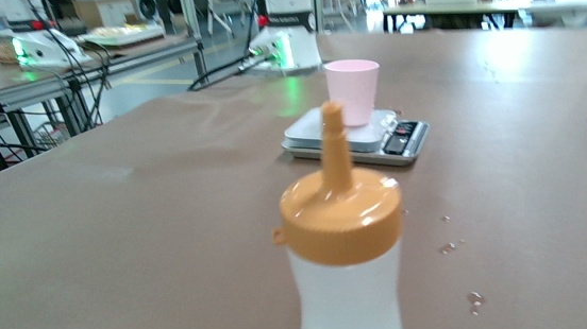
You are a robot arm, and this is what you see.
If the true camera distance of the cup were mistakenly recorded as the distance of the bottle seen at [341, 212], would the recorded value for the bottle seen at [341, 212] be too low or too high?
too high
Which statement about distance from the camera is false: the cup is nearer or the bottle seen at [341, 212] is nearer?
the cup is nearer
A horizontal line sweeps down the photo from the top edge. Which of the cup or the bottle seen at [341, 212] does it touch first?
the cup
